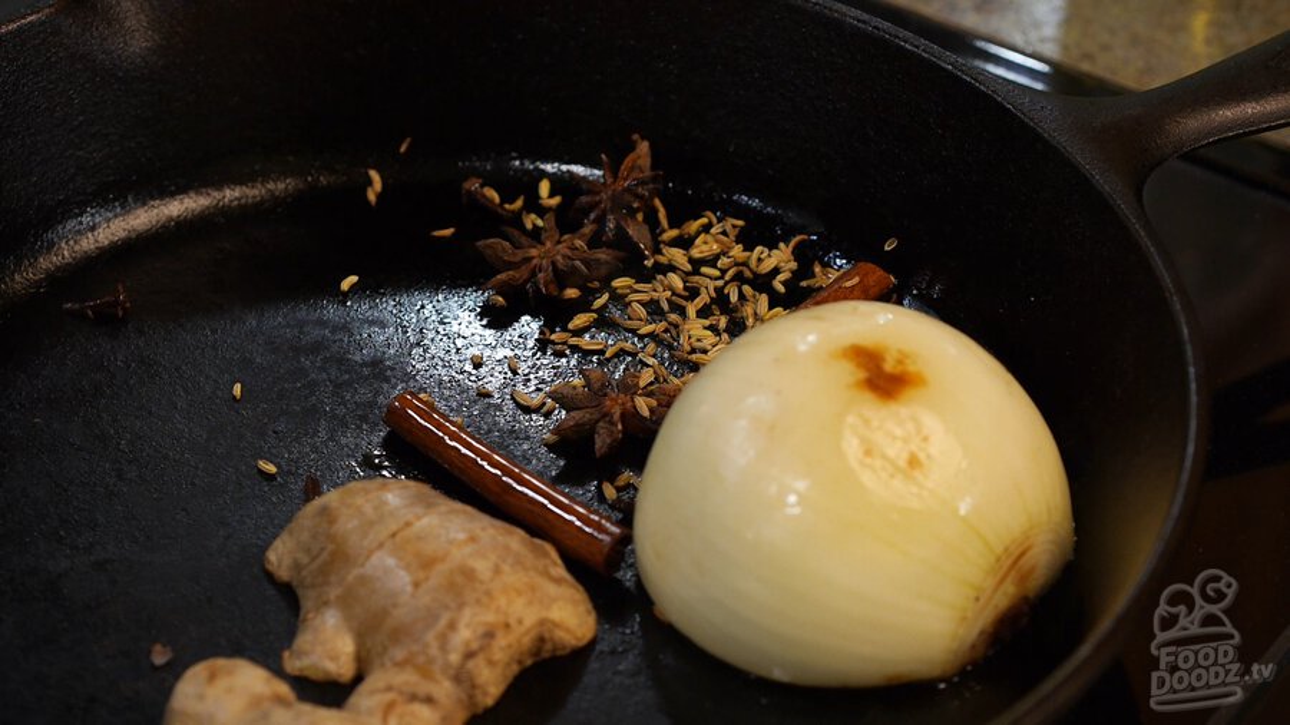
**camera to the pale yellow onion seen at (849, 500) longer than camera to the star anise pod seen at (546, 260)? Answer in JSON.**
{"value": false}

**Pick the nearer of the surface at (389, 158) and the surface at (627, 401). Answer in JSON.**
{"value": "surface at (627, 401)"}

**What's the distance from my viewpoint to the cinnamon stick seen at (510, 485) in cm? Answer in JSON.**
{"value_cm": 40}

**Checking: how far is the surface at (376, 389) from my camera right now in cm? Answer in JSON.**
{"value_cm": 43}

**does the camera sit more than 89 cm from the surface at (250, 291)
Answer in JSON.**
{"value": false}

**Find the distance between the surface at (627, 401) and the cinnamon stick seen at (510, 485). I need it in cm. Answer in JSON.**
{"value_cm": 3}

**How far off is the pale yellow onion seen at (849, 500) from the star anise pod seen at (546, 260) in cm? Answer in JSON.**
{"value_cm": 13}

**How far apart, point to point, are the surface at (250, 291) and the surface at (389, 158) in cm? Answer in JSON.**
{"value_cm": 6}

